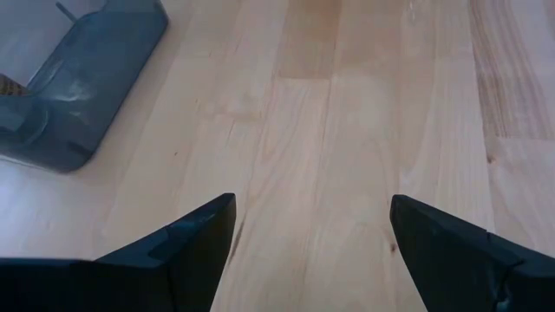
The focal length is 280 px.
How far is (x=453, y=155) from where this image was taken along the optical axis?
16.4 centimetres

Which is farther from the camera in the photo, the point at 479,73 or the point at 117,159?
the point at 117,159

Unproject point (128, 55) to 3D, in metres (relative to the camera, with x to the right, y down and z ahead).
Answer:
(-0.125, -0.085, 0.230)

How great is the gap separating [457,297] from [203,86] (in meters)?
0.210

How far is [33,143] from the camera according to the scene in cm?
17.7

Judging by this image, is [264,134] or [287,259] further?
[264,134]

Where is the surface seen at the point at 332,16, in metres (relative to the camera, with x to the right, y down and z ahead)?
(0.044, -0.119, 0.231)

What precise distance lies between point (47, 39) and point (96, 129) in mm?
156

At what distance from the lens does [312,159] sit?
18.0 cm

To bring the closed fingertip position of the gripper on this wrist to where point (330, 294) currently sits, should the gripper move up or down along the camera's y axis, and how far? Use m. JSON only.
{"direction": "down", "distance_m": 0.051}

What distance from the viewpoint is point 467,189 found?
0.154m

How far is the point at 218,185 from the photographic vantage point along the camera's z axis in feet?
0.603

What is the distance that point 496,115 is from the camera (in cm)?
16.9

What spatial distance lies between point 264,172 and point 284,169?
1.3 centimetres

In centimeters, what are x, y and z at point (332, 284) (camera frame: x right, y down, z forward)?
(2.8, 6.6, 14.7)

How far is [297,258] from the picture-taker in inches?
6.12

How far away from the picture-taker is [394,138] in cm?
17.5

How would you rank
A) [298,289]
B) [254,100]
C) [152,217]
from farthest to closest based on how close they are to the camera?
[254,100], [152,217], [298,289]

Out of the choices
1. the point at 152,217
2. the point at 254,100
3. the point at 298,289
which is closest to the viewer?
the point at 298,289

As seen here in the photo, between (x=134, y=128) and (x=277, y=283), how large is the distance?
0.524 feet

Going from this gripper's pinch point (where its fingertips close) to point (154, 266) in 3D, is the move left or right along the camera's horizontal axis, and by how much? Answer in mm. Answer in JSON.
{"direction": "left", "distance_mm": 36}

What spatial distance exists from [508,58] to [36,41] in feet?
1.351

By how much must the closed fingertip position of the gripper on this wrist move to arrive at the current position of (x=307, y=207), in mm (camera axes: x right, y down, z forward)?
(6, 10, 57)

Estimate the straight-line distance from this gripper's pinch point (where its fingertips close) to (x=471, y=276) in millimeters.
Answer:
58

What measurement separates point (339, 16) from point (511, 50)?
0.405ft

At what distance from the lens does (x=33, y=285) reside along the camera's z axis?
0.037 metres

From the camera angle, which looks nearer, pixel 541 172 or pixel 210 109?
pixel 541 172
